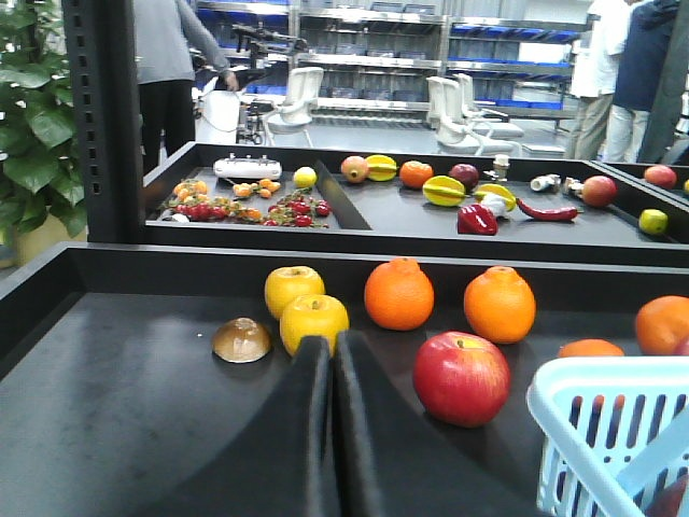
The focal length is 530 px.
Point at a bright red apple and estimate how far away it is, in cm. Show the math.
Pixel: (463, 376)
Edge pixels: (413, 367), (508, 390)
Span in pixels = √((508 - 413)² + (390 - 367)²) = 98 px
Actual span ≈ 9.1 cm
Depth = focal length · actual span / span in pixels = 530 · 9.1 / 98 = 49.2 cm
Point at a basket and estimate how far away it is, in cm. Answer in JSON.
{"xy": [608, 414], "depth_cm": 38.9}
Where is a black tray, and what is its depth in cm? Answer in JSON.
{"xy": [121, 403], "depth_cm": 53.2}
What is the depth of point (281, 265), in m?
0.76
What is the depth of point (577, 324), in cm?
76.4
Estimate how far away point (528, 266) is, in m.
0.78
